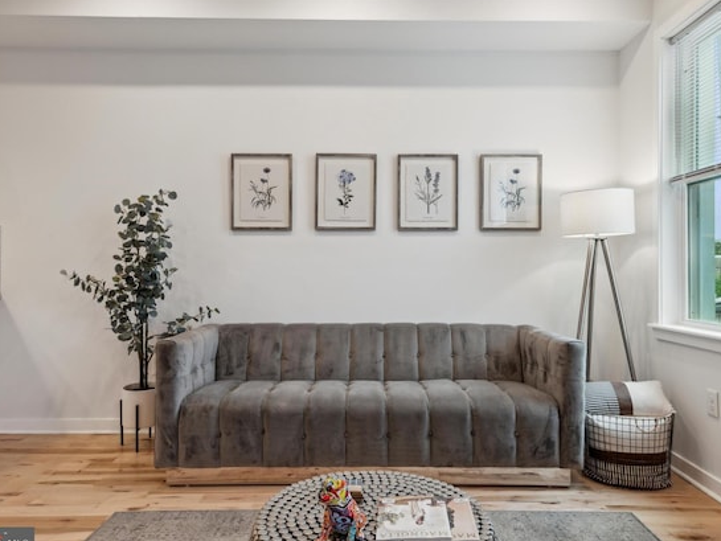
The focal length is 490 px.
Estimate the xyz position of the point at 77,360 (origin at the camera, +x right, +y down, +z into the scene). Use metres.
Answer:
(-1.97, 0.63, 3.42)

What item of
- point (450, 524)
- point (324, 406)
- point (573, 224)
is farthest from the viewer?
point (573, 224)

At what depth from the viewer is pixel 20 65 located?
135 inches

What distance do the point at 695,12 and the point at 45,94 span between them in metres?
4.09

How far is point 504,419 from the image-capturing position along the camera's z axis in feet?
8.04

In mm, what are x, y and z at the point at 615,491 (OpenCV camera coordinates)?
(1297, 1123, 2464)

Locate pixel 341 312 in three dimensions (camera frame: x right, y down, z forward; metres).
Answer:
(-0.13, 0.30, 3.43)

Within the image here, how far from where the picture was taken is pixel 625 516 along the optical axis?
2190 millimetres

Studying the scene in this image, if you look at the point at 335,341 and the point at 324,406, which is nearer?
the point at 324,406

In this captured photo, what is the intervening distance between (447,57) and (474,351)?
204 cm

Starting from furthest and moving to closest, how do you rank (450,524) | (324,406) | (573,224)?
(573,224)
(324,406)
(450,524)

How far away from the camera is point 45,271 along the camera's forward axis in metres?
3.42

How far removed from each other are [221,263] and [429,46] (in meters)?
2.07

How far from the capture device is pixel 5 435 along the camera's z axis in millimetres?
3314

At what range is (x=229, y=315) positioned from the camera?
135 inches

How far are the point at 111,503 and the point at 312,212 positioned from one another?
206cm

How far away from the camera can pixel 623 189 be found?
2.85 metres

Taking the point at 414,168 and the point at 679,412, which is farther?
the point at 414,168

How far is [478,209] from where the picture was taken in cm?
343

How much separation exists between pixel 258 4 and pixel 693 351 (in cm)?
321

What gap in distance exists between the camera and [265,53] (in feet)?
11.3

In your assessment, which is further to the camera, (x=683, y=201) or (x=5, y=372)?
(x=5, y=372)

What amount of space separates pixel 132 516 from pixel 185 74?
2762 millimetres
